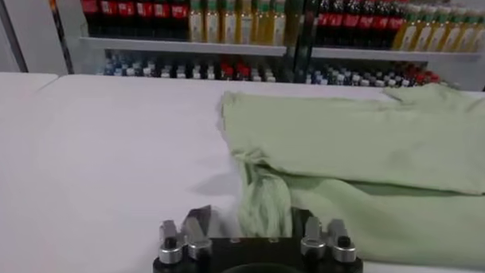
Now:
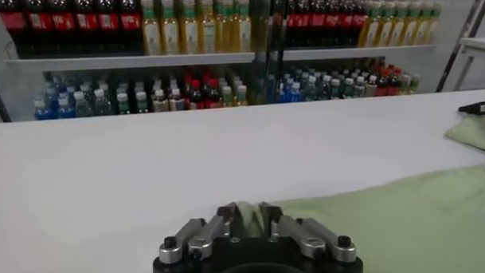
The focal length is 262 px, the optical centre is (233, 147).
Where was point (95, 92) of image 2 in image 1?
[144, 69]
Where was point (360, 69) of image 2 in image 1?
[394, 73]
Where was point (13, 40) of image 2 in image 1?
[87, 21]
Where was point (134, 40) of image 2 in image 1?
[181, 28]
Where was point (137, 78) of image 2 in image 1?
[180, 62]
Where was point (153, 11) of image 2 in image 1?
[199, 3]
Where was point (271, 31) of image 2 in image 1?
[301, 28]
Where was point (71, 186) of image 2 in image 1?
[116, 112]
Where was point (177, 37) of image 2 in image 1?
[217, 27]
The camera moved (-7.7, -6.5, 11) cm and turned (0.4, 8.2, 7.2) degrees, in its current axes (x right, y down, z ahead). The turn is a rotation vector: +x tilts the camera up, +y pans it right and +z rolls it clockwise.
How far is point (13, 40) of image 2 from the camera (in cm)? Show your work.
Match in image 1: (87, 21)
Lens distortion: small
Corrected for the turn = (87, 21) rotated by (-0.4, -8.2, -7.2) degrees = (17, 34)
Disparity in y = 34 − 40 = -6 px, too small to triangulate
Estimated depth ≈ 86.7 cm
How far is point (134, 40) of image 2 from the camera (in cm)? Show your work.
Match in image 1: (181, 28)
Lens distortion: small
Corrected for the turn = (181, 28) rotated by (-0.4, -8.2, -7.2) degrees = (126, 35)
Disparity in x = 126 − 134 = -8 px, too small to triangulate
Estimated depth ≈ 97.3 cm
